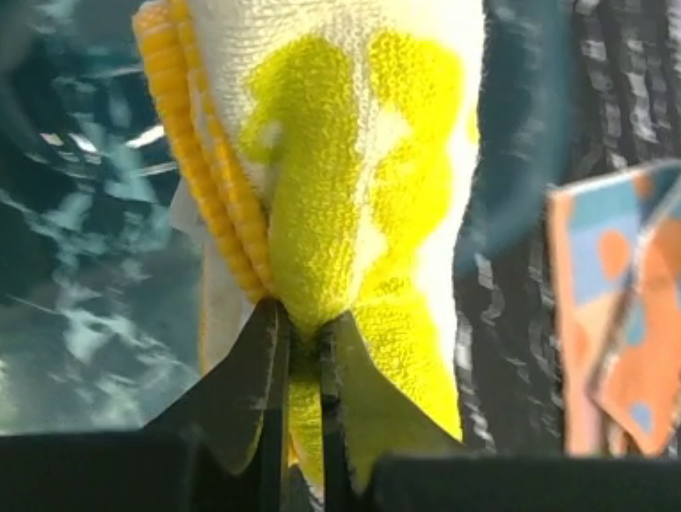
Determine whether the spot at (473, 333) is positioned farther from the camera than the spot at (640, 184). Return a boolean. false
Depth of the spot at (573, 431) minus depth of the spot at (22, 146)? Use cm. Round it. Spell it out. twenty-eight centimetres
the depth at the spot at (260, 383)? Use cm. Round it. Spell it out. nine centimetres
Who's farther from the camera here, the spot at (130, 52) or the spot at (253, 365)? the spot at (130, 52)
